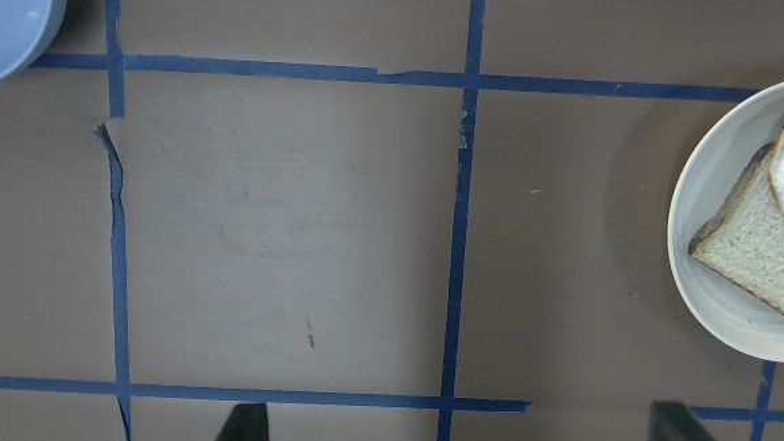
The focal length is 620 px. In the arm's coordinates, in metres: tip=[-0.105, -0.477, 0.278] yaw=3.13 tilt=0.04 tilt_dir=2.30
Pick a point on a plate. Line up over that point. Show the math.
Plate: pixel (732, 313)
Where the gripper would land: (415, 219)
Offset right in the picture ≈ 0.228 m
Offset up in the picture ≈ -0.073 m
Picture right, in the arm's axes = (cos(yaw), sin(yaw)) = (cos(3.13), sin(3.13)) = (-1.000, 0.012)
Picture up, in the arm's axes = (-sin(yaw), cos(yaw)) = (-0.012, -1.000)
Move = offset right · picture right + offset up · picture up = 0.228 · (-1.000, 0.012) + (-0.073) · (-0.012, -1.000) = (-0.227, 0.076) m
Target = tip + move = (-0.105, -0.477) + (-0.227, 0.076) = (-0.332, -0.401) m
Distance to move = √((-0.227)² + 0.076²) = 0.239 m
Lined up before the move (within 0.02 m)? 0.239 ≥ 0.02, so no
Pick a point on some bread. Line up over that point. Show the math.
Bread: pixel (776, 258)
Where the gripper would land: (415, 219)
Offset right in the picture ≈ 0.250 m
Offset up in the picture ≈ -0.030 m
Picture right, in the arm's axes = (cos(yaw), sin(yaw)) = (cos(3.13), sin(3.13)) = (-1.000, 0.012)
Picture up, in the arm's axes = (-sin(yaw), cos(yaw)) = (-0.012, -1.000)
Move = offset right · picture right + offset up · picture up = 0.250 · (-1.000, 0.012) + (-0.030) · (-0.012, -1.000) = (-0.250, 0.033) m
Target = tip + move = (-0.105, -0.477) + (-0.250, 0.033) = (-0.355, -0.444) m
Distance to move = √((-0.250)² + 0.033²) = 0.252 m
Lined up before the move (within 0.02 m)? 0.252 ≥ 0.02, so no
